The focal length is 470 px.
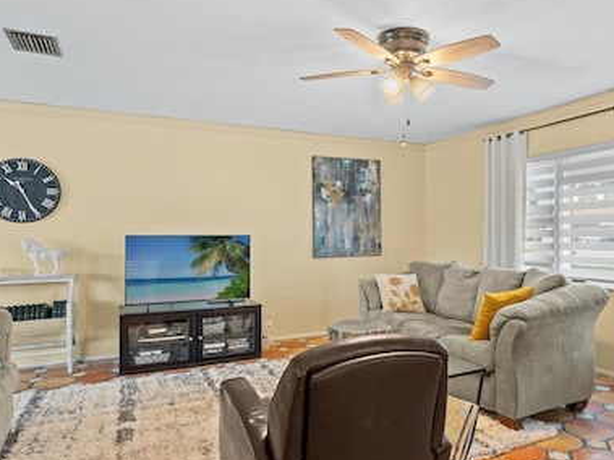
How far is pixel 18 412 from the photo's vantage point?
11.7ft

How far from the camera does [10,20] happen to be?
2944 mm

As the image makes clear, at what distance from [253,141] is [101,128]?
58.3 inches

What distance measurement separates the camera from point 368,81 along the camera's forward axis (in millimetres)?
3665

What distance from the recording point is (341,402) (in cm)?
147

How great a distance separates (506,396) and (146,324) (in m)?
3.23

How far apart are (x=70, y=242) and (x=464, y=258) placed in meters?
4.21

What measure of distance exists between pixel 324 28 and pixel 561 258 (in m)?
3.17

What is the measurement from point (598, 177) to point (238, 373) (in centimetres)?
369

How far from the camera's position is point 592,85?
11.6 ft

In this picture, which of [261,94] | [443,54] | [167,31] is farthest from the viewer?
[261,94]

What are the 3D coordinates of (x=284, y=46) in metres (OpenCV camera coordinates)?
(-0.12, -1.18, 3.10)

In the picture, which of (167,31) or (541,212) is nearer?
(167,31)

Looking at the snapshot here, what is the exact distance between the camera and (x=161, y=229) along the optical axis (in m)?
5.21

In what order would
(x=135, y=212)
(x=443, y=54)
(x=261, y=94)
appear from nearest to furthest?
(x=443, y=54) → (x=261, y=94) → (x=135, y=212)

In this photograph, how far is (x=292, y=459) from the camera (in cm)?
151

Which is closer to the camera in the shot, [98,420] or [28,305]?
[98,420]

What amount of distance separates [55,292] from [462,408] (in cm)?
409

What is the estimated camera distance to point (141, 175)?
5135 mm

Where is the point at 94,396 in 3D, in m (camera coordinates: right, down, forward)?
(-1.56, 1.26, 3.88)

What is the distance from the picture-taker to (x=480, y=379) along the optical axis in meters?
3.03

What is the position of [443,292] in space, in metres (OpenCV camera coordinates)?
(1.35, 0.61, 4.46)
